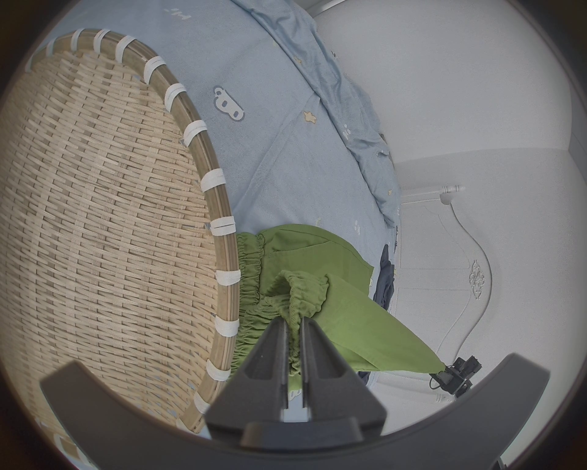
Is the spot at pixel (264, 277) out past 30 centimetres from the camera? Yes or no? Answer: no
What's nearer the camera in this picture, the spot at pixel (180, 168) or the spot at pixel (433, 286)? Tell me briefly. Answer: Looks like the spot at pixel (180, 168).
Is the distance from the camera to the spot at pixel (171, 244) greater than the distance to the spot at pixel (429, 280)? Yes or no? Answer: no
Report the depth value at the spot at pixel (245, 237). Tell me briefly. Answer: Around 16.0 centimetres.
Can you tell how far the spot at pixel (409, 137) is from the camera? Tell me briefly. Answer: Somewhere near 112.7 centimetres.
What is the distance between the spot at pixel (171, 244) and the spot at pixel (429, 280), measured point to point? Tell me briefly. Answer: 119.1 centimetres
how far away is the spot at pixel (433, 286) from the spot at pixel (245, 237)
Tell me briefly. Answer: About 112.5 centimetres apart.
